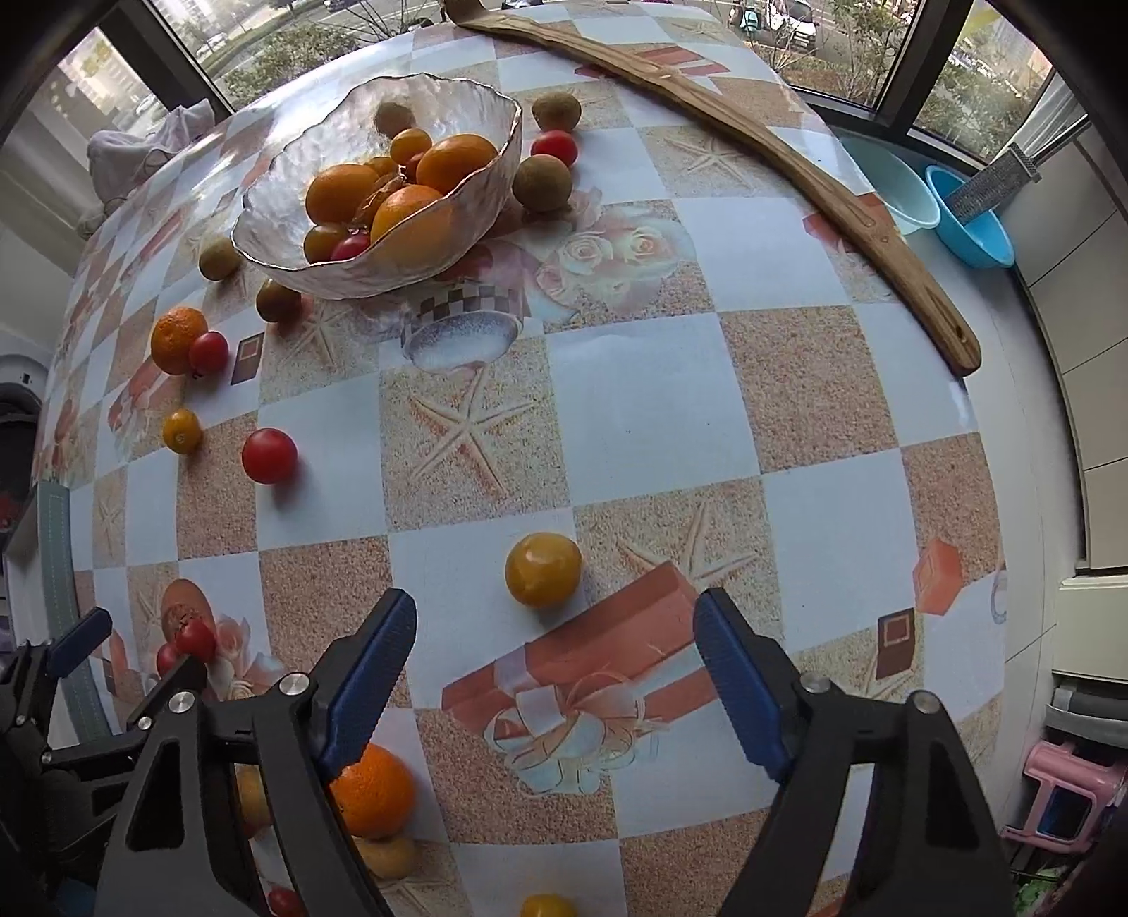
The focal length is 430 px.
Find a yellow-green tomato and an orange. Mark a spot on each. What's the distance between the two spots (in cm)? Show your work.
Yellow-green tomato: at (542, 565), depth ≈ 12.4 cm
Orange: at (374, 791), depth ≈ 10.6 cm
Offset across the image ≈ 9.4 cm
Depth offset = 12.4 - 10.6 = 1.8 cm
Distance = sqrt(offset across the image^2 + depth offset^2) = sqrt(9.4^2 + 1.8^2) = 9.6 cm
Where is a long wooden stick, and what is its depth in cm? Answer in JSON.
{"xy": [871, 237], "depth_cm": 13.5}
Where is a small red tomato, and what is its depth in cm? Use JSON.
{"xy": [558, 144], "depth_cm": 15.2}
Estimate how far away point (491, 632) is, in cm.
13.8
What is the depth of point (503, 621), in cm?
13.8
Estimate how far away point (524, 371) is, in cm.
15.2
